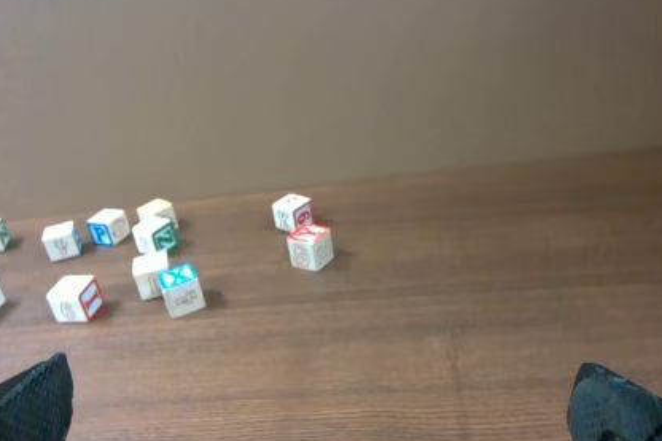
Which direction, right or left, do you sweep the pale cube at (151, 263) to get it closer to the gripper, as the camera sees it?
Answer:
Right
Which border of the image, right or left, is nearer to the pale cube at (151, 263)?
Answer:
Left
